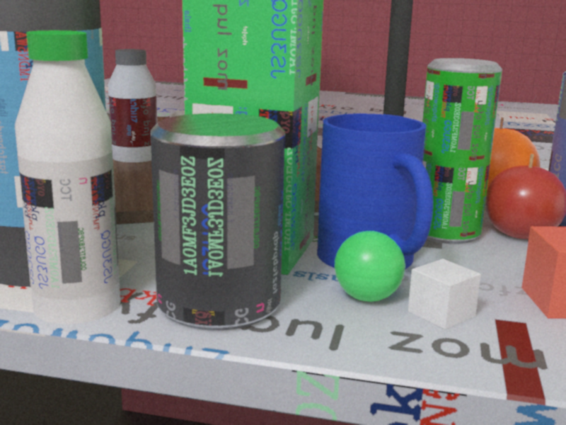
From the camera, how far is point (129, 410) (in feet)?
5.177

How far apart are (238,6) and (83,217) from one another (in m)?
0.156

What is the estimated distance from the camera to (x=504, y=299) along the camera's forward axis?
1.411ft

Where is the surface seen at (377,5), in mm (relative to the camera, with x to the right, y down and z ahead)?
(164, -360, 1189)

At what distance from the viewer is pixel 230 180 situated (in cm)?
35.1

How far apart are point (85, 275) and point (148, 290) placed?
5.8 centimetres

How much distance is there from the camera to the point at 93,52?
1.362 feet

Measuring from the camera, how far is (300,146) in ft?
1.468

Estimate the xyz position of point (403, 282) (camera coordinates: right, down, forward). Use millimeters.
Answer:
(79, 46, 450)

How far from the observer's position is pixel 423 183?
413mm

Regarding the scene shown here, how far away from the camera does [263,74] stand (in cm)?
41.9

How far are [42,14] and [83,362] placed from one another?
195 millimetres

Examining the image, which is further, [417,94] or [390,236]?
[417,94]

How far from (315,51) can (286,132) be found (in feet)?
0.224

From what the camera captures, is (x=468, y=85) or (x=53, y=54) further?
(x=468, y=85)

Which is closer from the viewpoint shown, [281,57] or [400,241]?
[281,57]

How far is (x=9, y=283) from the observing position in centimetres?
42.9
